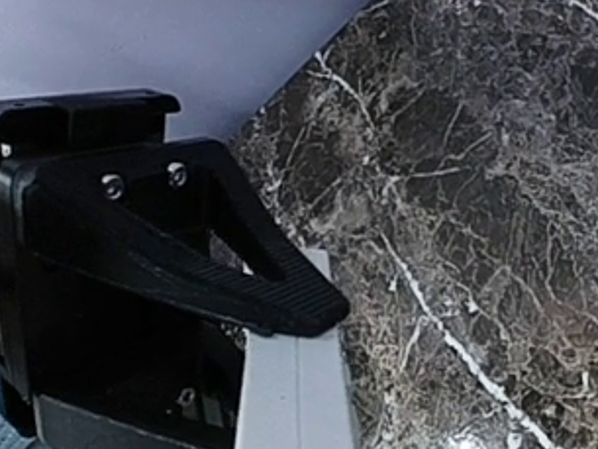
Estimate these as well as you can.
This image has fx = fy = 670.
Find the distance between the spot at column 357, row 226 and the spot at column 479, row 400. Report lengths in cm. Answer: roughly 18.5 cm
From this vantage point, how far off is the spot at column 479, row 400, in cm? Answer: Approximately 37.7 cm.
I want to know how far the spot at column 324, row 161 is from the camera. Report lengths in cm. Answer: Somewhere near 58.7 cm.
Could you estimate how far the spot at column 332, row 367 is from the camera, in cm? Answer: I'd estimate 12.5 cm.
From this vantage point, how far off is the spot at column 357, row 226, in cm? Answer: I'd estimate 51.8 cm.
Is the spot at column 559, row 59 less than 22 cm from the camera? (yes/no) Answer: No
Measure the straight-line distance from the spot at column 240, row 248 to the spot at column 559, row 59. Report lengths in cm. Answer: I get 35.2 cm.
